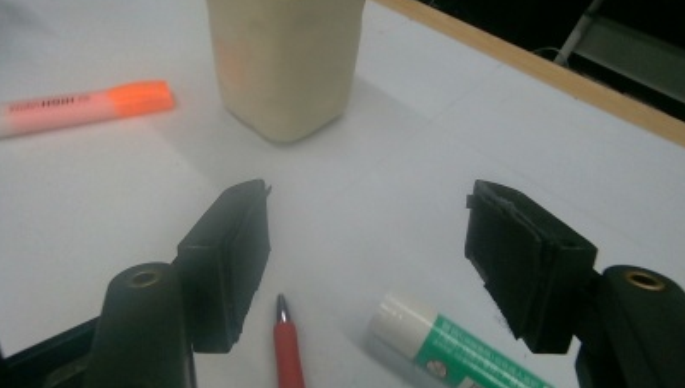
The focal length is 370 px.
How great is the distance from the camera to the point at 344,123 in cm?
29.7

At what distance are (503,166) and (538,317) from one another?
0.761 feet

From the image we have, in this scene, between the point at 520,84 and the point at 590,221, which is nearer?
the point at 590,221

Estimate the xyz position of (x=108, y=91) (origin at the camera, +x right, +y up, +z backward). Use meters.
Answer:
(-0.169, 0.074, -0.264)

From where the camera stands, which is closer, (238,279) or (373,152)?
(238,279)

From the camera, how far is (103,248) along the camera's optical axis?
7.91 inches

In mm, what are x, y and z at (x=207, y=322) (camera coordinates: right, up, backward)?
(-27, -26, -74)

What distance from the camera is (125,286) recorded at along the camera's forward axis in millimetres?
66

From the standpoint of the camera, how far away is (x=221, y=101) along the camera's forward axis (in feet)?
0.97

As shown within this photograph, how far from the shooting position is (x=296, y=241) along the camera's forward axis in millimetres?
220

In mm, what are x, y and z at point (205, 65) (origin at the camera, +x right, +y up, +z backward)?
(-120, 113, -324)

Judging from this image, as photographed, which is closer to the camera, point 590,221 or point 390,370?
point 390,370

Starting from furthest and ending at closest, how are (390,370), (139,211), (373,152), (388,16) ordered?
(388,16)
(373,152)
(139,211)
(390,370)

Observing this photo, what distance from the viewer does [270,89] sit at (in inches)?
9.09

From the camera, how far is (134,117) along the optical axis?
0.27 metres

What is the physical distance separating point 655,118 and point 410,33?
27.6 centimetres

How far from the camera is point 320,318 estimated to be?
192mm

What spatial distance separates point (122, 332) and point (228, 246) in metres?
0.02

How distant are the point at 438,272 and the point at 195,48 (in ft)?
0.95

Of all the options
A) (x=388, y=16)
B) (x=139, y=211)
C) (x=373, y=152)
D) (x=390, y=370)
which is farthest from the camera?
(x=388, y=16)

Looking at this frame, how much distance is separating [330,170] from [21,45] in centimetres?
29.1

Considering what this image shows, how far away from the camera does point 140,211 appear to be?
22.0 centimetres

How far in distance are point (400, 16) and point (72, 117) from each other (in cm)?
35.3
